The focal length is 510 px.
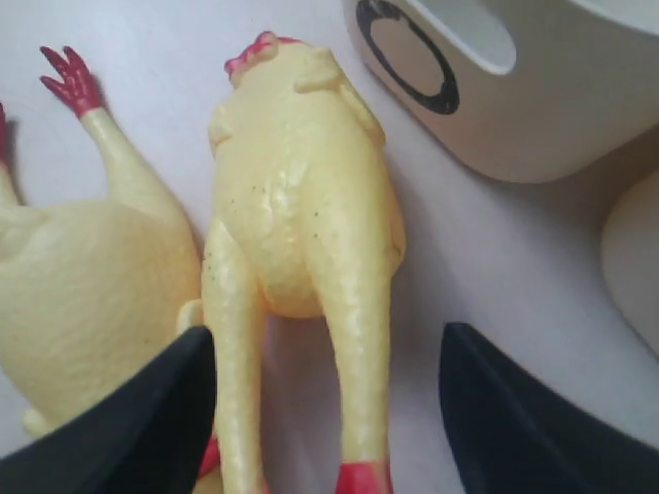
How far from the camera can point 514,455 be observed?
7.9cm

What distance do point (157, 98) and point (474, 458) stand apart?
24.5cm

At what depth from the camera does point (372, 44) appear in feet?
0.776

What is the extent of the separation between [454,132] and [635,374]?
136 mm

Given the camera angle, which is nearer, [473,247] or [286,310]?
[286,310]

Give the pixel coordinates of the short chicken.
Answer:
(298, 206)

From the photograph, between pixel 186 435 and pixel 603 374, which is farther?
pixel 603 374

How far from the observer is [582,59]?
0.131 metres

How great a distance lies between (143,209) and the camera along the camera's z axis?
227mm

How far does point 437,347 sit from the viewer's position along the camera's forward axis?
239mm

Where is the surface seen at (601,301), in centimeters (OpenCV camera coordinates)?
(12.8, 3.5, 23.9)

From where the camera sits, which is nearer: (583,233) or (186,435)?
(186,435)

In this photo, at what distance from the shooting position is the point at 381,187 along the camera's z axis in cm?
18.2

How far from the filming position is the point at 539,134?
18.4 centimetres

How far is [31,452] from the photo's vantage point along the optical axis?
7.0cm

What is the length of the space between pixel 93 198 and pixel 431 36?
187 mm

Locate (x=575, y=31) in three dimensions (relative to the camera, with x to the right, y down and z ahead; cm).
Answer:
(6.0, -4.7, 12.4)

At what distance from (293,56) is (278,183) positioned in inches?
2.59
